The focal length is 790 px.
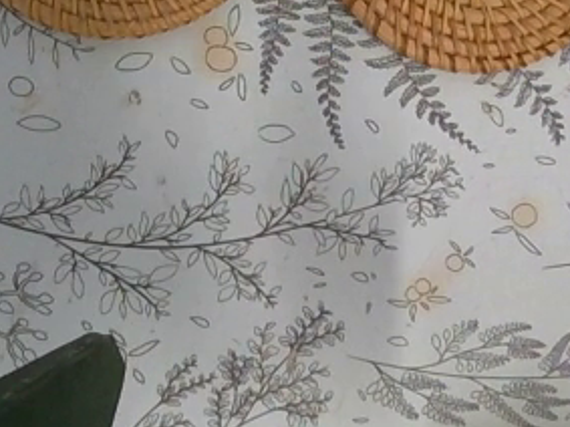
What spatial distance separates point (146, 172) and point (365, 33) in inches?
3.06

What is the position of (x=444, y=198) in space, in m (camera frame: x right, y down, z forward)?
(0.050, -0.005, 0.243)

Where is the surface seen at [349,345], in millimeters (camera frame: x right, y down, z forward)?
(20, 41, 240)

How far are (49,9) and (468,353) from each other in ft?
0.522

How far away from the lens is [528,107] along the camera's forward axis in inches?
9.66

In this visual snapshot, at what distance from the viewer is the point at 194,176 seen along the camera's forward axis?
235mm

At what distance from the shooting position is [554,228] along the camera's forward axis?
0.247 metres

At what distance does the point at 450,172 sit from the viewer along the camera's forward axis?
243 millimetres

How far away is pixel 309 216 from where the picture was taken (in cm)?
23.8

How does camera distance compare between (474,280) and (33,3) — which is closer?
(33,3)

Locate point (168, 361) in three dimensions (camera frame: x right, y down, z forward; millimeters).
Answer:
(-34, 44, 234)

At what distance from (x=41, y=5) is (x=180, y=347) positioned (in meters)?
0.103

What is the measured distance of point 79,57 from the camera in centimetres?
23.1

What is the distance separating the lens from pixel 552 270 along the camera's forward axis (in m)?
0.247

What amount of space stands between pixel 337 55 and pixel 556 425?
13.9 cm

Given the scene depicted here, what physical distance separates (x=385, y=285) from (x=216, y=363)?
0.056 m

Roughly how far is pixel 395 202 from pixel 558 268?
5.9 centimetres

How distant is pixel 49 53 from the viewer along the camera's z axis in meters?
0.230

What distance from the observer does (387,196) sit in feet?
0.790
